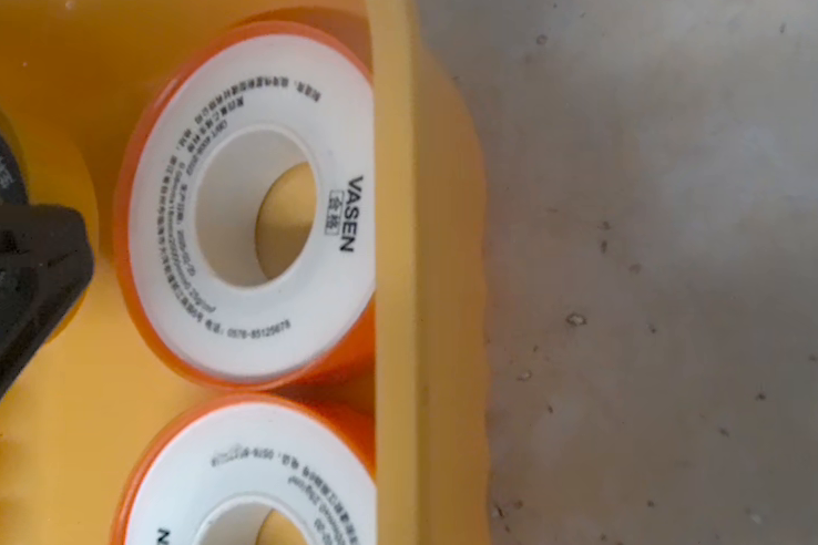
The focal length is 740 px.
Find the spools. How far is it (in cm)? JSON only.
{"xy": [167, 243], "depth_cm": 14.3}
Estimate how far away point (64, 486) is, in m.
0.19
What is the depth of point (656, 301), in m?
0.14
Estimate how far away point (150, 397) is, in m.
0.18
